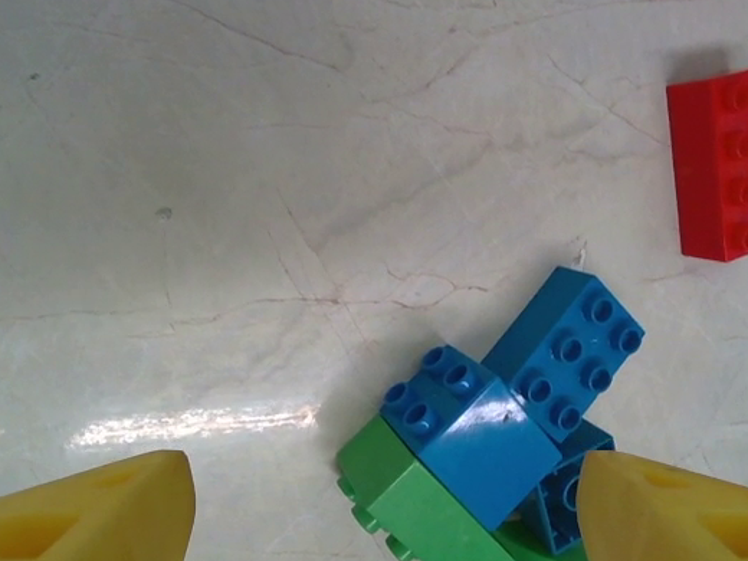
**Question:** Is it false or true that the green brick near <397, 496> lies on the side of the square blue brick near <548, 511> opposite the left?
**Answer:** False.

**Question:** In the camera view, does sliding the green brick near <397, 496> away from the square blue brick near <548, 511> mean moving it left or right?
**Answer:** Left.

